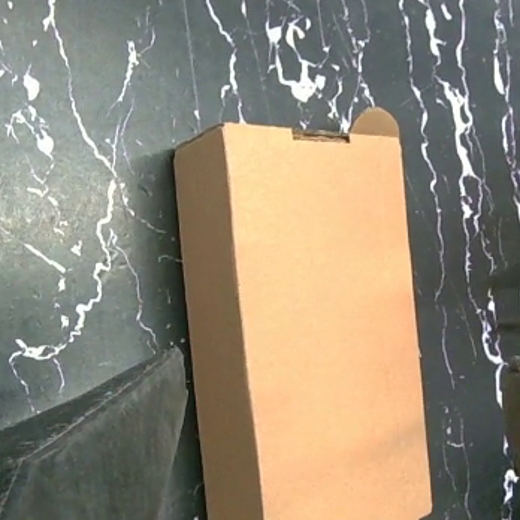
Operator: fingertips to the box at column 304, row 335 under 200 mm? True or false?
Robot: true
